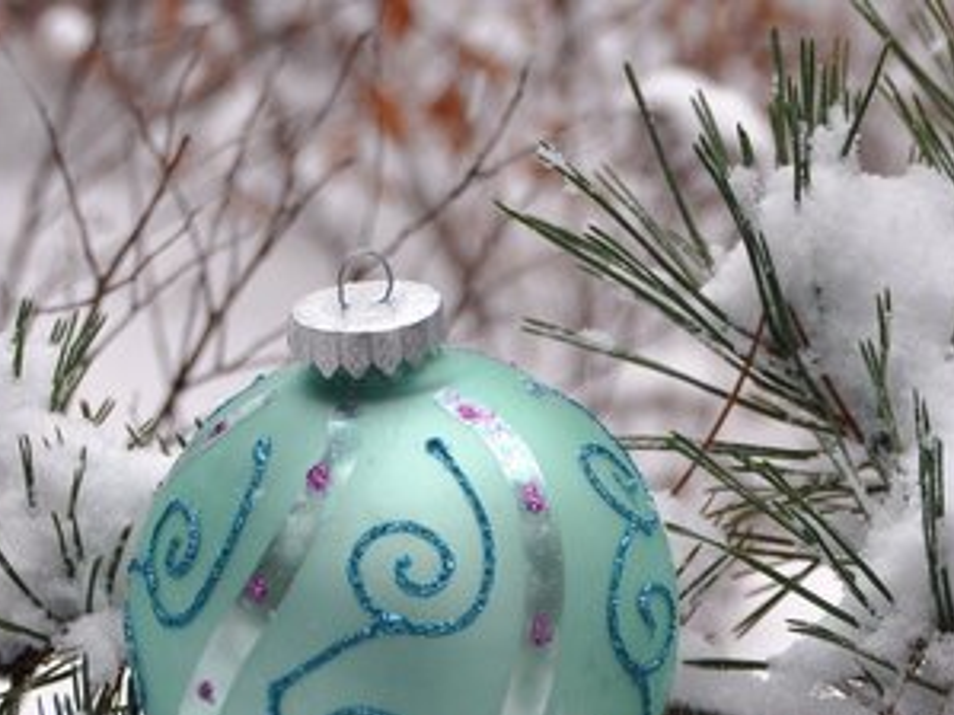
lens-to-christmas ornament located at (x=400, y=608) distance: 41.2 cm.
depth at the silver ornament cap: 42.9 cm.
